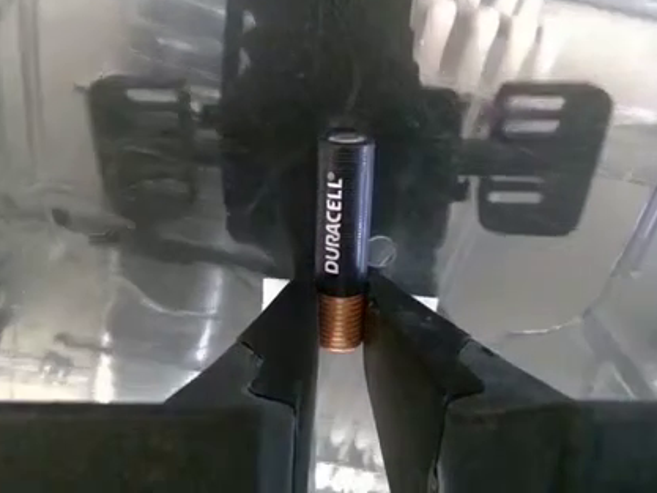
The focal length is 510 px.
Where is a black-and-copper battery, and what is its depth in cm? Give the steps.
Pixel: (345, 238)
Edges: (339, 352), (347, 127)
Apparent size = sqrt((347 - 339)^2 + (352 - 127)^2) = 225 px
Actual size ≈ 4.3 cm
Distance = focal length * actual size / apparent size = 510 * 4.3 / 225 = 9.7 cm
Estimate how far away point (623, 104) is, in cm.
9.4
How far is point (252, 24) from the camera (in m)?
0.093
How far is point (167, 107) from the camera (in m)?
0.100
